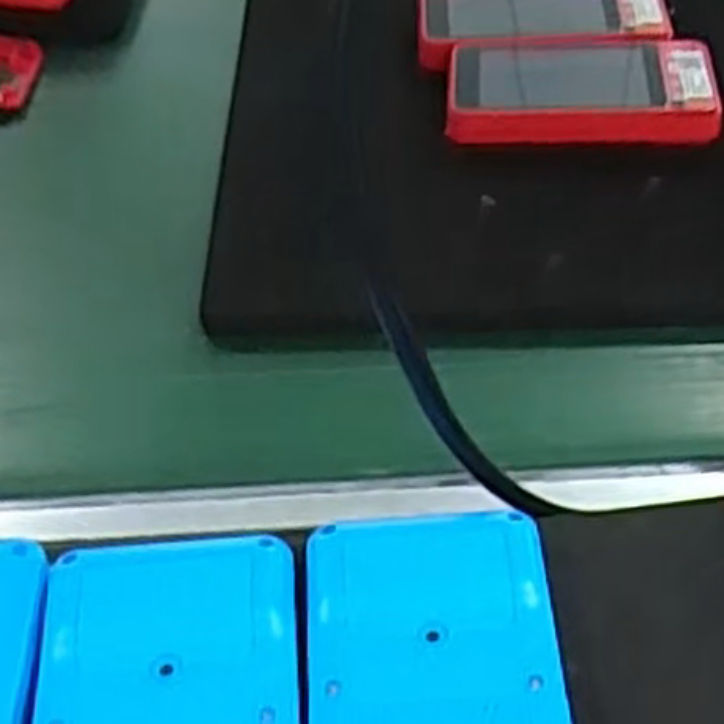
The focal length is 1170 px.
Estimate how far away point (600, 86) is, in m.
0.52
